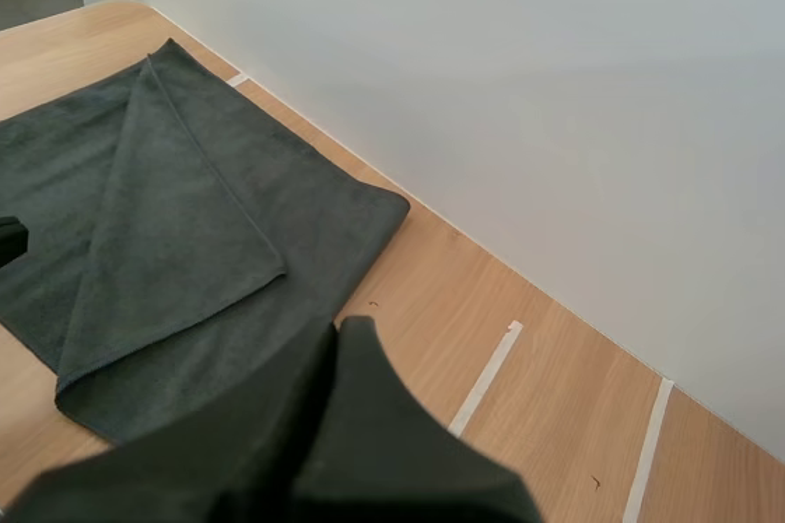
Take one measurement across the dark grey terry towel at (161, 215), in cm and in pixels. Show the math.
Real size ≈ 33.2 cm
Edges: (5, 325), (286, 128)
Apparent size = √((286 − 5)² + (325 − 128)²) = 343 px
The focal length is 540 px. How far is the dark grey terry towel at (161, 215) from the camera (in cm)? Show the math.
Distance from the camera = focal length × real size / apparent size = 540 × 33.2 / 343 = 52.3 cm
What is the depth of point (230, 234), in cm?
52.7
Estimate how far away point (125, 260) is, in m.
0.476
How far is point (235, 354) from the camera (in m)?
0.454
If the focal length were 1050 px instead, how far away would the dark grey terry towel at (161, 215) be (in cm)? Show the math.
Distance from the camera = focal length × real size / apparent size = 1050 × 33.2 / 343 = 101.6 cm
